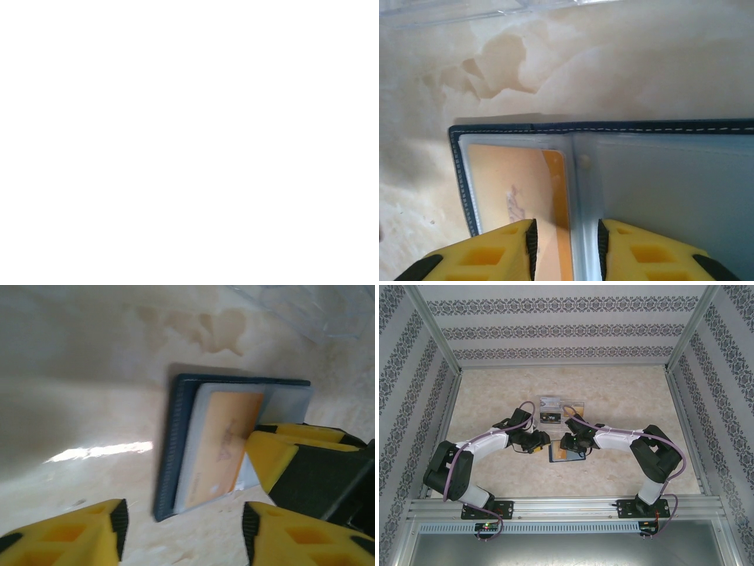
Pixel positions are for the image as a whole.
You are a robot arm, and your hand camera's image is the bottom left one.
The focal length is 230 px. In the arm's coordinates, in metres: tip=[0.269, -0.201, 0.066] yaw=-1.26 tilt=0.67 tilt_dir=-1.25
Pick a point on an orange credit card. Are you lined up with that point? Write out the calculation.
Orange credit card: pixel (226, 437)
Spot straight below the gripper: (127, 456)
Error right in the picture ≈ 0.068 m
Error up in the picture ≈ -0.005 m (measured in the arm's xy plane; from this camera angle, the point appears above the landing spot)
Picture right, in the arm's axes = (cos(yaw), sin(yaw)) = (cos(-1.26), sin(-1.26)) = (0.306, -0.952)
Picture up, in the arm's axes = (-sin(yaw), cos(yaw)) = (0.952, 0.306)
Move = error right · picture right + error up · picture up = 0.068 · (0.306, -0.952) + (-0.005) · (0.952, 0.306) = (0.016, -0.066) m
Goal = tip + move = (0.269, -0.201) + (0.016, -0.066) = (0.285, -0.267) m
Length of the move = √(0.016² + (-0.066)²) = 0.068 m
Lined up (within 0.02 m)? 0.068 ≥ 0.02, so no
